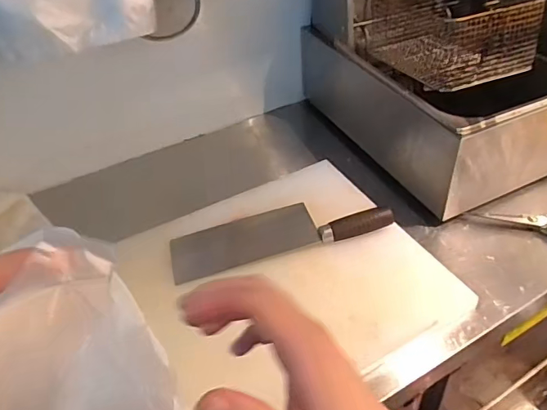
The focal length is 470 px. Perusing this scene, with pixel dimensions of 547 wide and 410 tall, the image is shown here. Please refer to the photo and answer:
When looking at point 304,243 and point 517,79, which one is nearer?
point 304,243

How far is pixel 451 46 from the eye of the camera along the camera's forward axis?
657 millimetres

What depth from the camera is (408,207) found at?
713 millimetres

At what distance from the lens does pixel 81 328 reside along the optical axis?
0.227m

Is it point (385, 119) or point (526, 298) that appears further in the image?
point (385, 119)

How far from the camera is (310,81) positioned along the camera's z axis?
0.923m

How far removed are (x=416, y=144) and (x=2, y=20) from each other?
1.865 ft

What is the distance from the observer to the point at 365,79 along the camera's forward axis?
0.819m

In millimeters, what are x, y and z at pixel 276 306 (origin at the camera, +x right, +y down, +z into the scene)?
(3, 59, 277)

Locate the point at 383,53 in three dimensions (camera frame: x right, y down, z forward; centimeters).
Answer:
(18.1, -24.7, 75.8)

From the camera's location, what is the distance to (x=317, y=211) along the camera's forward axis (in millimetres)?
674

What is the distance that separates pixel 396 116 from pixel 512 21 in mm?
226

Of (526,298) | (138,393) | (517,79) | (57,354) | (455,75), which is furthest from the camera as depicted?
(517,79)

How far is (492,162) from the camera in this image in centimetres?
67.2

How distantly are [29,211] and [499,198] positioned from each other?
0.720 meters

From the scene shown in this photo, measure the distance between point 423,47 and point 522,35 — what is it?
0.135 m

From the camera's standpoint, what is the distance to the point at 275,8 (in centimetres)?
88.0

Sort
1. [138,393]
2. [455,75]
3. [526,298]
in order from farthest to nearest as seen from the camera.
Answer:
[455,75] > [526,298] > [138,393]

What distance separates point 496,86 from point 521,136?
0.149m

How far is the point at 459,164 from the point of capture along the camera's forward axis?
2.013ft

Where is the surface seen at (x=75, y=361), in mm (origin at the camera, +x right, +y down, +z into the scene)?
(-91, 72, 224)

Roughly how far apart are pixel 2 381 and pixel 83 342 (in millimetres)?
48

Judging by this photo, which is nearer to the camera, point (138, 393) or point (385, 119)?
point (138, 393)
